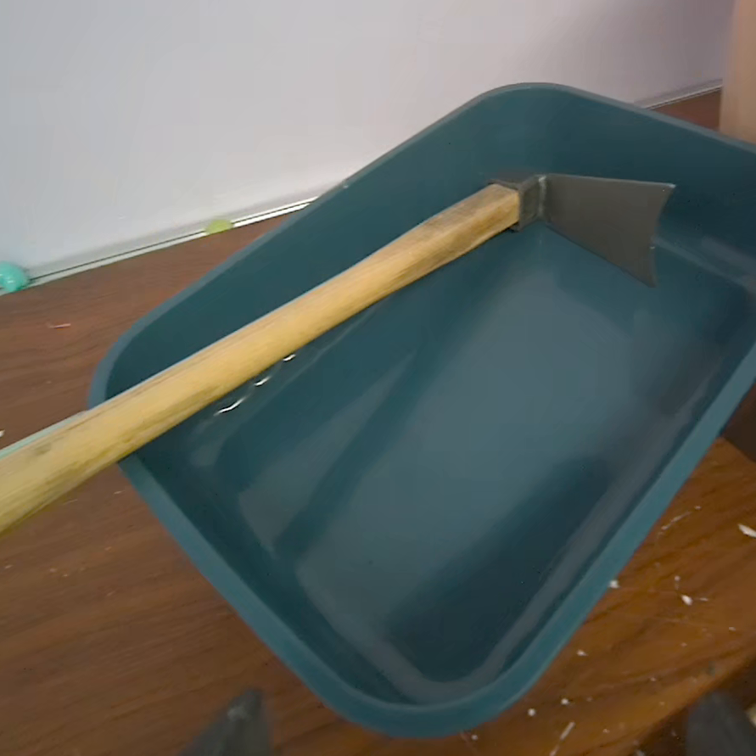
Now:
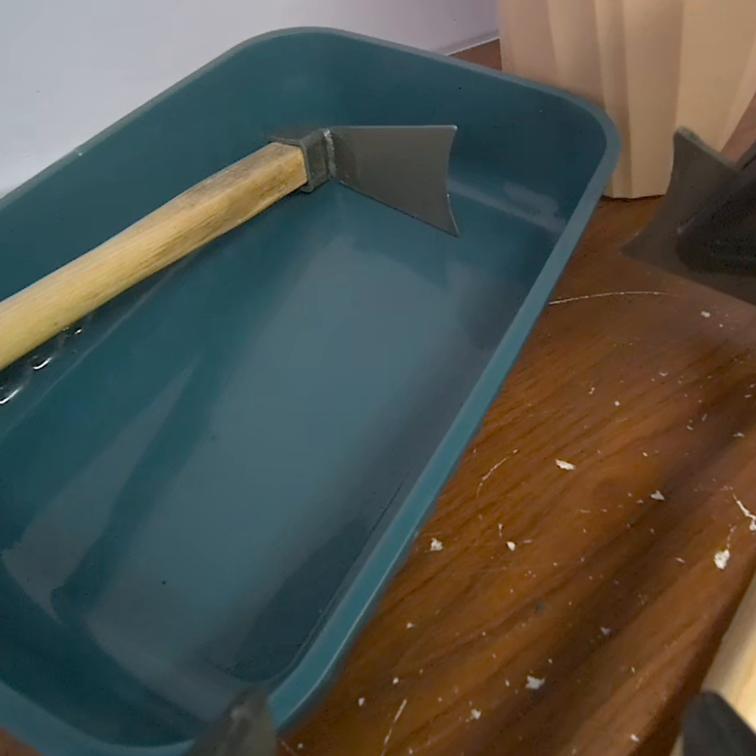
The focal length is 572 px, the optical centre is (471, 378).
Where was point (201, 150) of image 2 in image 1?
[431, 187]
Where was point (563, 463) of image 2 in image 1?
[748, 529]
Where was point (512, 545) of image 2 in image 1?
[688, 599]
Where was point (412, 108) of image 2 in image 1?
[623, 161]
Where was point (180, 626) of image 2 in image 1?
[383, 602]
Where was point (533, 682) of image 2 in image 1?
hidden
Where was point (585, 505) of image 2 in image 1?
out of view
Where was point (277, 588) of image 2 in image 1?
[466, 588]
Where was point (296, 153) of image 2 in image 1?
[513, 195]
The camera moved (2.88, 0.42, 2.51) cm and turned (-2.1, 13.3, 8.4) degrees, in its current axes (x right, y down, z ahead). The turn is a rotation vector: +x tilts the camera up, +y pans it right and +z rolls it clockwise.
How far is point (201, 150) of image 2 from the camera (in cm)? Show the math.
In image 1: (431, 187)
Lens distortion: small, but non-square pixels can throw off triangulation
Depth by eye ≈ 34.8 cm
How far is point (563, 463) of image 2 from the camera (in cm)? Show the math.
In image 1: (748, 529)
Lens distortion: small, but non-square pixels can throw off triangulation
Depth by eye ≈ 27.1 cm
